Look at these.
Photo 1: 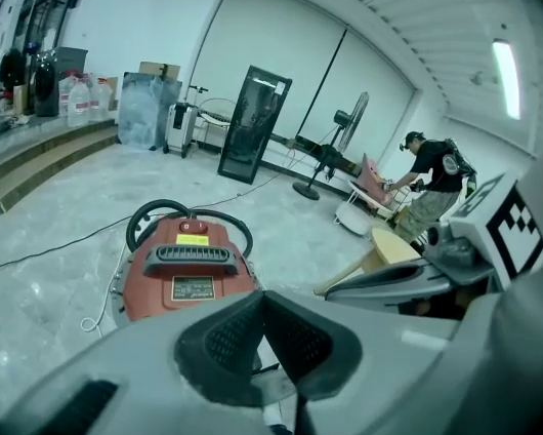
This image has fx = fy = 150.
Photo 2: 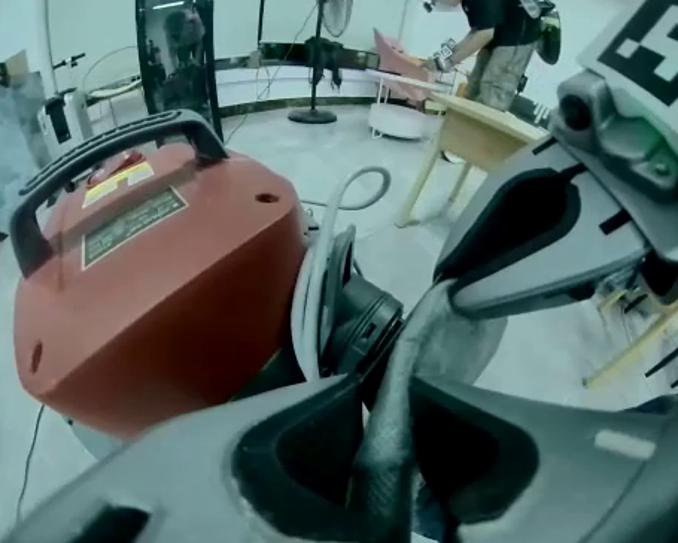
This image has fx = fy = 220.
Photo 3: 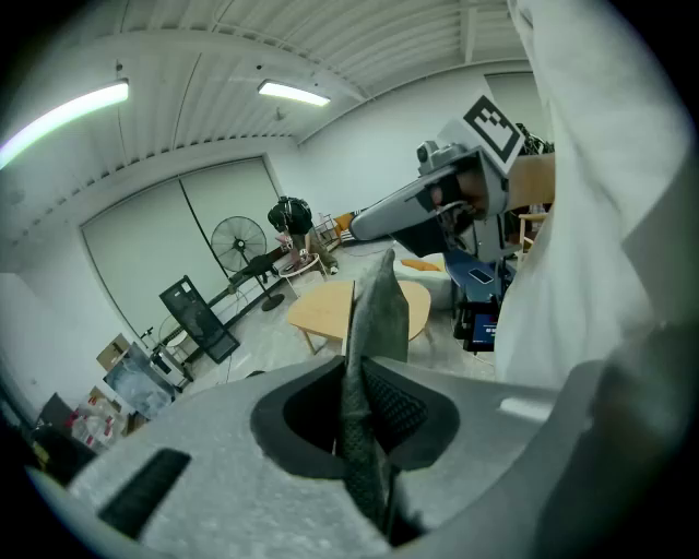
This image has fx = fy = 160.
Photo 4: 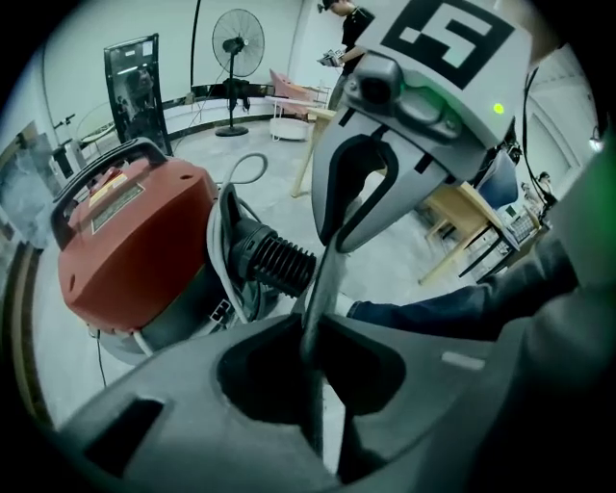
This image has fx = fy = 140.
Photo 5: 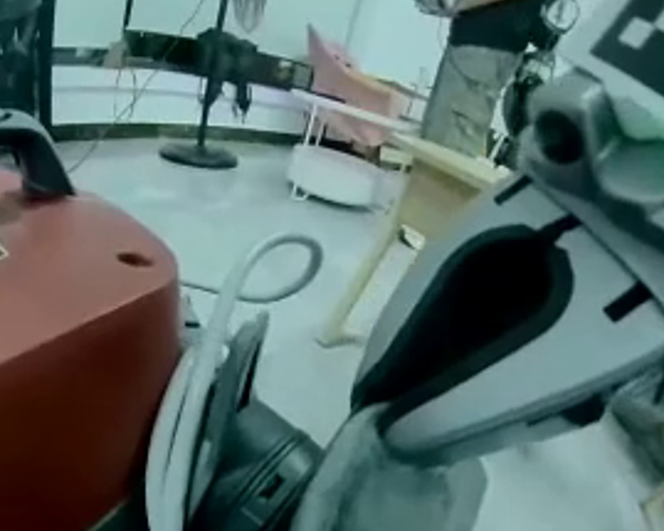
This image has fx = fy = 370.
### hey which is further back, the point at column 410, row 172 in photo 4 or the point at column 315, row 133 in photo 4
the point at column 315, row 133 in photo 4

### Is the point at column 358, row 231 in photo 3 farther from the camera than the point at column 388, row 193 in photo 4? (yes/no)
yes

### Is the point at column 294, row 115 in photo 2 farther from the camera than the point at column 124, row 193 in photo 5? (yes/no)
yes

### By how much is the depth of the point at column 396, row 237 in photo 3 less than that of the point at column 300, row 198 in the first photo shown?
169 centimetres

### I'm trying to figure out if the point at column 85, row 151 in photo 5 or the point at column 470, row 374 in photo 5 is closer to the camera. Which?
the point at column 470, row 374 in photo 5

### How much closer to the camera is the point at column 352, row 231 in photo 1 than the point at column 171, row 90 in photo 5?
50 centimetres

